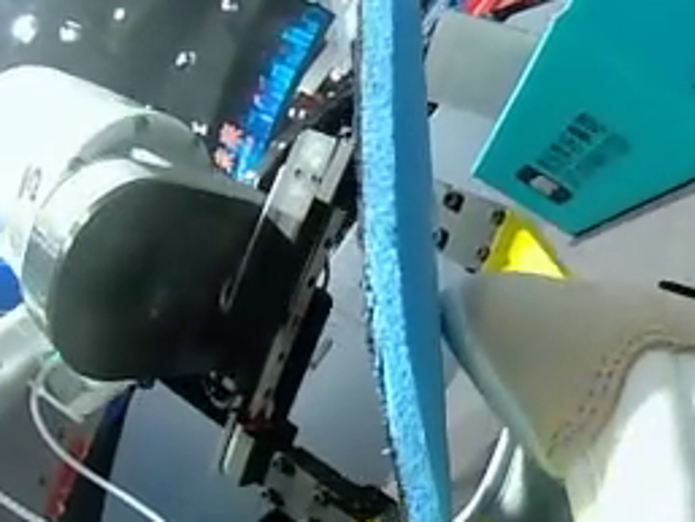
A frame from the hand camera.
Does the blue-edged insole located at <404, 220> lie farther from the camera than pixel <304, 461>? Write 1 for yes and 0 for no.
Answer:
0
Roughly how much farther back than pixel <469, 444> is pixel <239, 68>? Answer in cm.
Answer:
617.7cm
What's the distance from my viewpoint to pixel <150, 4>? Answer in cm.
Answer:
563.9cm
